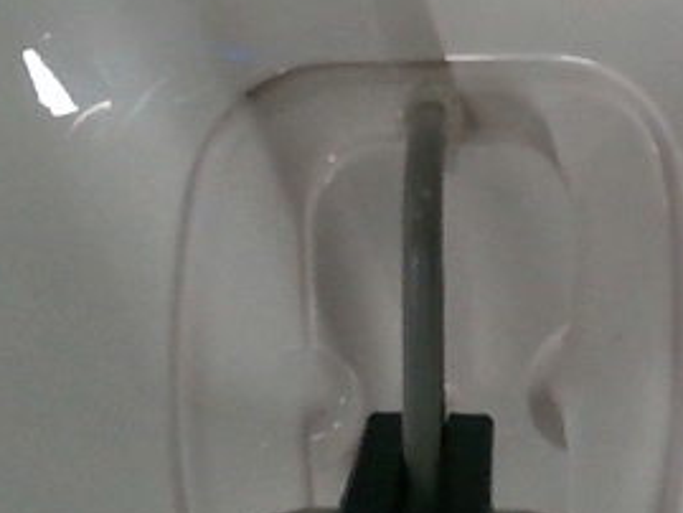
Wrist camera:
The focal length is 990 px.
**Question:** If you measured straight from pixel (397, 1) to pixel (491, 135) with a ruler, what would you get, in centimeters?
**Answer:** roughly 2.8 cm

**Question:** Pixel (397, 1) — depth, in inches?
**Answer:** roughly 6.4 in

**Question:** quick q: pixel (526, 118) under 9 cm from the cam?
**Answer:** nope

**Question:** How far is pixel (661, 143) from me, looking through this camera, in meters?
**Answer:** roughly 0.171 m

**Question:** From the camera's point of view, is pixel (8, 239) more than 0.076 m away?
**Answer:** yep

